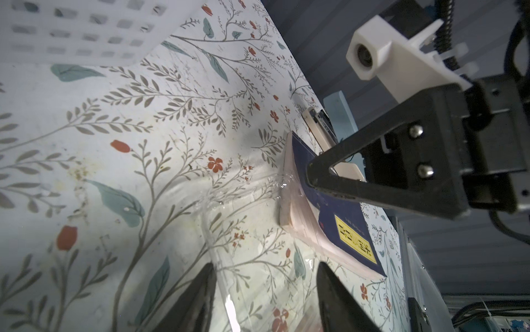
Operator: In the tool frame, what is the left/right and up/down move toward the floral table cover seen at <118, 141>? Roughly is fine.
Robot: left: 9 centimeters, up: 5 centimeters
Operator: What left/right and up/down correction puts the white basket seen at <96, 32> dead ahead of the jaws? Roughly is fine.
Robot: left: 8 centimeters, up: 10 centimeters
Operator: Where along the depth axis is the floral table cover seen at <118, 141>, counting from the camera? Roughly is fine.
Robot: ~11 centimeters
